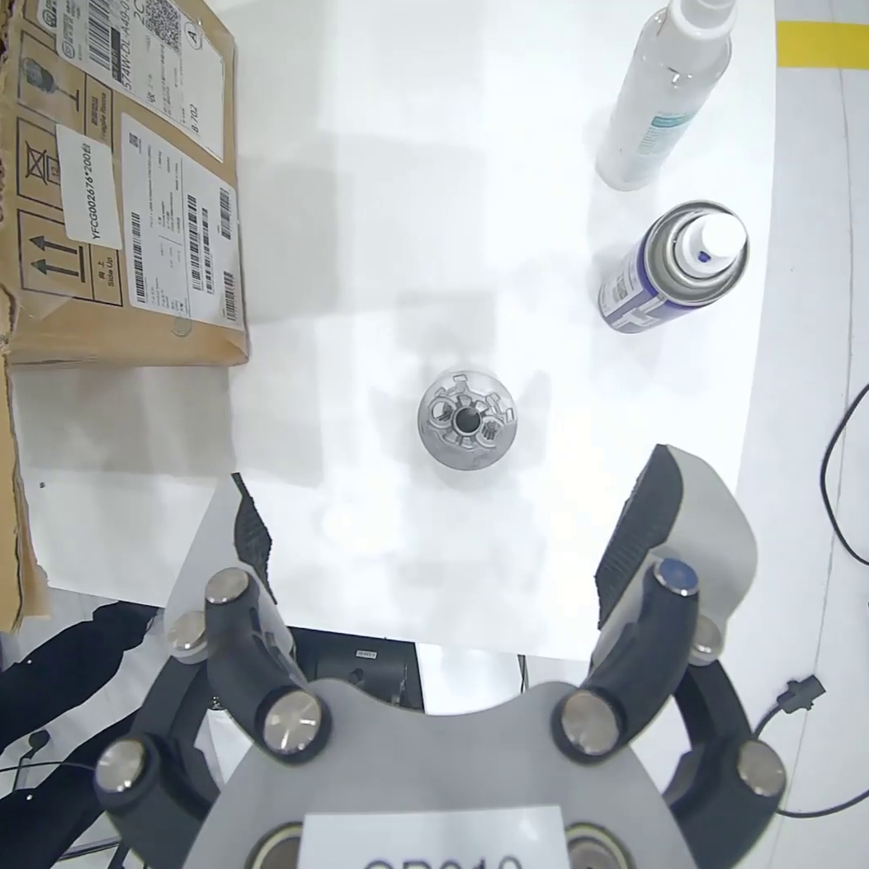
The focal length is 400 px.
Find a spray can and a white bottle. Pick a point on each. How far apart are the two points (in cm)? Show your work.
Spray can: at (674, 266), depth ≈ 16.3 cm
White bottle: at (662, 97), depth ≈ 16.0 cm
Offset in the image plane ≈ 7.5 cm
Depth offset = 16.3 - 16.0 = 0.3 cm
Total distance = √(offset in the image plane² + depth offset²) = √(7.5² + 0.3²) = 7.5 cm
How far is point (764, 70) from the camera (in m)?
0.225
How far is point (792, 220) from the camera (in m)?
0.694
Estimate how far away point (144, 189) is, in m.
0.198
